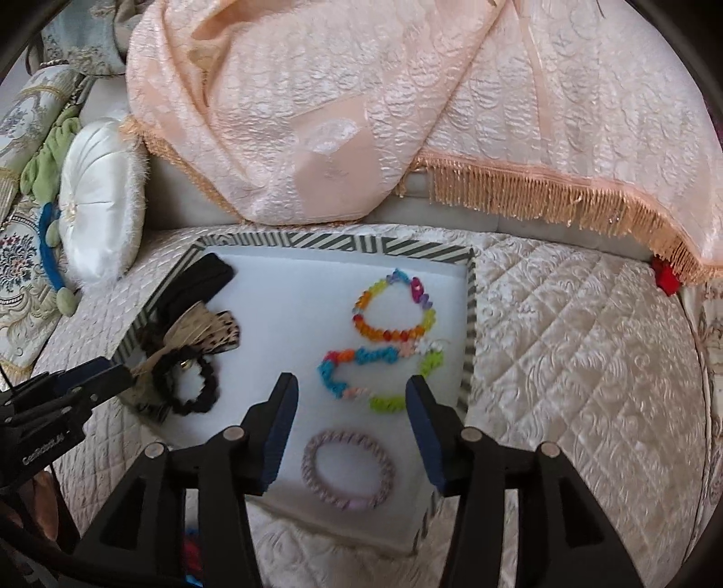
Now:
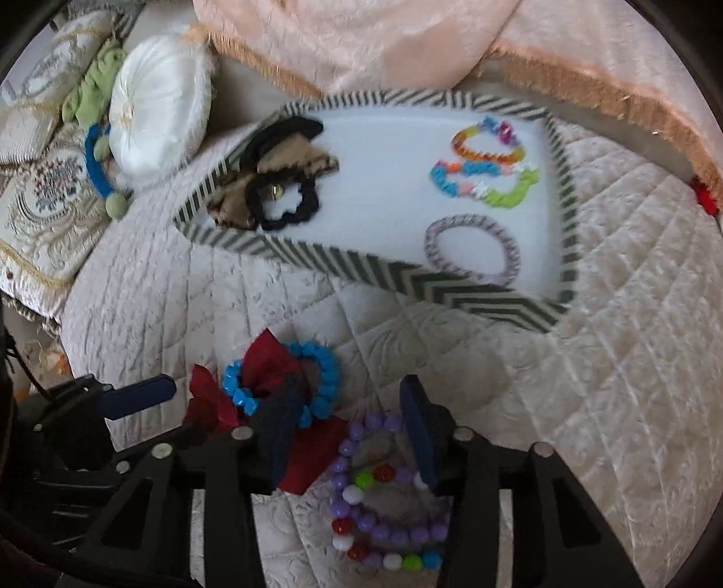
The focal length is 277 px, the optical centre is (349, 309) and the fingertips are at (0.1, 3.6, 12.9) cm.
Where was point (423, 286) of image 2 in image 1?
[286, 513]
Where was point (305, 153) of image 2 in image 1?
[207, 325]
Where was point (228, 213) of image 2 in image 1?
[142, 391]
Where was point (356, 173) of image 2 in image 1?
[256, 348]
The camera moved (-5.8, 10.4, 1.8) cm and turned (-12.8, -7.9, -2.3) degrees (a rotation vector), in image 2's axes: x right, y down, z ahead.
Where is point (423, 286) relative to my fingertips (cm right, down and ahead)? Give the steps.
In image 1: (286, 513)
Lens distortion: too large to triangulate
Estimated depth: about 14.1 cm
Right of the camera = (x - centre x) * depth / focal length = (423 - 349) * 14.1 / 277 = 3.8 cm
Down from the camera = (y - centre y) * depth / focal length = (286 - 309) * 14.1 / 277 = -1.2 cm
Offset = (right, down, depth) - fingertips = (3.8, -1.2, 14.1) - (0.1, 3.6, 12.9) = (3.7, -4.8, 1.2) cm
Would closing now pinch that exact spot? no
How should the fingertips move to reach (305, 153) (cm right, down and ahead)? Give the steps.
In image 1: (207, 325)
Lens distortion: too large to triangulate
Estimated depth: about 22.1 cm
Right of the camera: about -4.0 cm
Down from the camera: about -14.1 cm
Offset = (right, down, depth) - fingertips = (-4.0, -14.1, 22.1) - (0.1, 3.6, 12.9) = (-4.1, -17.7, 9.2) cm
Would closing now pinch that exact spot? no
